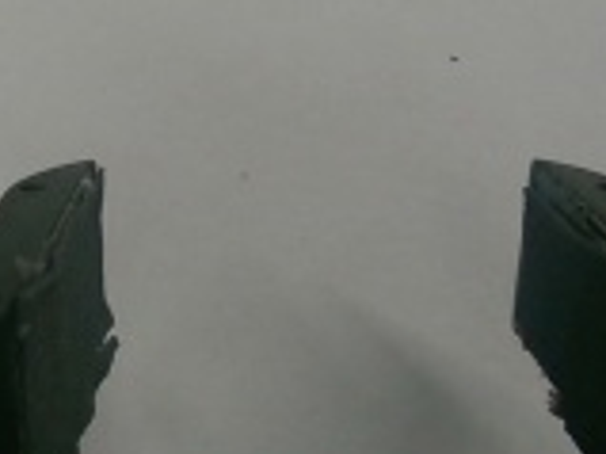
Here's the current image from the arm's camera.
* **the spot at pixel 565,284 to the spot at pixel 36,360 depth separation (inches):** 0.8
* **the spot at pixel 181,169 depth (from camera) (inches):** 5.5
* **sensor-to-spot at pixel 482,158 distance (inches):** 5.9
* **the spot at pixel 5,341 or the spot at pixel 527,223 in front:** spot at pixel 5,341
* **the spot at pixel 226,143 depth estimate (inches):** 5.6
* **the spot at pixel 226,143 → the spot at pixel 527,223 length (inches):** 2.4
